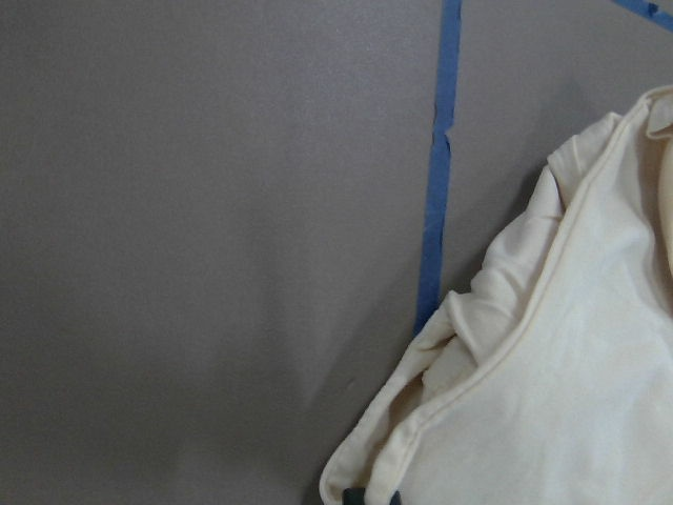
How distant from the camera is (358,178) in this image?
0.18 meters

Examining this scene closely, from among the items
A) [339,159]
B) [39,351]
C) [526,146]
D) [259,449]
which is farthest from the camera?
[526,146]

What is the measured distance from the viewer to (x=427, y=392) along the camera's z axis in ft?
0.55

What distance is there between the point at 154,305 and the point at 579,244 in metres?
0.15

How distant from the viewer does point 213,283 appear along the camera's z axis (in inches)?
6.21

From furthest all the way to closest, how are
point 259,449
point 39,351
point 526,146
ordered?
point 526,146 > point 259,449 > point 39,351

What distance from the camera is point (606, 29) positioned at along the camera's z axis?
244mm

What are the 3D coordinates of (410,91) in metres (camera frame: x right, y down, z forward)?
(0.029, -0.065, 0.195)

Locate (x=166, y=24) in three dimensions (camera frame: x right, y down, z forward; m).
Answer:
(-0.056, -0.076, 0.160)

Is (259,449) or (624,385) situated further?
(624,385)

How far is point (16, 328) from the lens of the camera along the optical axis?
13.4cm

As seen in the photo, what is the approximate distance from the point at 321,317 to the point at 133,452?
7.1 centimetres

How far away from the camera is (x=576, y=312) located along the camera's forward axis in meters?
0.18

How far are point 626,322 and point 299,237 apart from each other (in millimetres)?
139

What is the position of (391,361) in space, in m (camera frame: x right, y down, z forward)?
(0.020, 0.039, 0.181)

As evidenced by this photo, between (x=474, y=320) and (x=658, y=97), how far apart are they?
0.13 metres

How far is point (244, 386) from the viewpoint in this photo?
0.16 metres

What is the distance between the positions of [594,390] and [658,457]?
5.2 cm

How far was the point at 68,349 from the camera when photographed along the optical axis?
13.9cm

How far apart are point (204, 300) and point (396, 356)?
7.3 cm

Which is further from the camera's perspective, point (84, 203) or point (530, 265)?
point (530, 265)

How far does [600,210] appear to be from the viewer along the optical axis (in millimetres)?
192
